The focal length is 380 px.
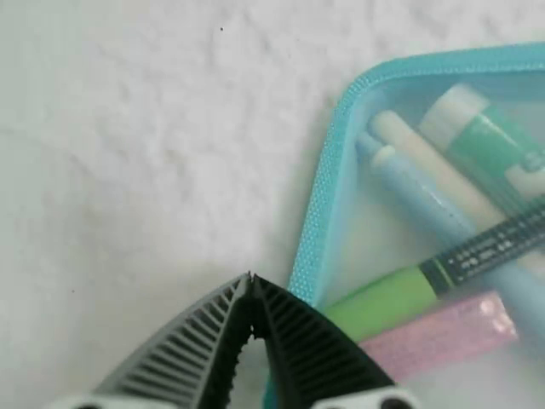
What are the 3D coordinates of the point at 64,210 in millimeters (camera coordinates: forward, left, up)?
(184, 100, -3)

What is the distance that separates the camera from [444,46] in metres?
0.16

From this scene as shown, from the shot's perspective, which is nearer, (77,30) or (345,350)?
(345,350)

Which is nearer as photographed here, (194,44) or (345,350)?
(345,350)

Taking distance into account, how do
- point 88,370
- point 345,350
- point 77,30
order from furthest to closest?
point 77,30 > point 88,370 > point 345,350

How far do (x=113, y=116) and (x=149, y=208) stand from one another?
52 mm

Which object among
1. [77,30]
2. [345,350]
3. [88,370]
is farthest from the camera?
[77,30]

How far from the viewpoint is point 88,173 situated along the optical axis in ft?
0.61

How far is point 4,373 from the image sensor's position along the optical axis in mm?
171

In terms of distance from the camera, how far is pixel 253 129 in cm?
17.1

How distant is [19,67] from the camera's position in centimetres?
20.9

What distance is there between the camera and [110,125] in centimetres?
18.9

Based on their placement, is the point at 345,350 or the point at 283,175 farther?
the point at 283,175

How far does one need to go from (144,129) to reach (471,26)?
150mm

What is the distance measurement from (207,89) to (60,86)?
0.270 ft

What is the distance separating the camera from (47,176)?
0.19 metres

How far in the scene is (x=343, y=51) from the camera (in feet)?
0.55

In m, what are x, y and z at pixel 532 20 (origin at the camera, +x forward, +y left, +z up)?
(0.151, -0.102, 0.073)

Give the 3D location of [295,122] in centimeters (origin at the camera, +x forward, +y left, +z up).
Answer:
(16.7, -0.9, 3.6)

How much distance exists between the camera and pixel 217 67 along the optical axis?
18.2 cm

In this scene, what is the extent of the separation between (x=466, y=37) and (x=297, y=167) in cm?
8.7

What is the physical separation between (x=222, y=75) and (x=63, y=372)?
148 millimetres

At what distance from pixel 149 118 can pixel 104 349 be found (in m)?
0.10
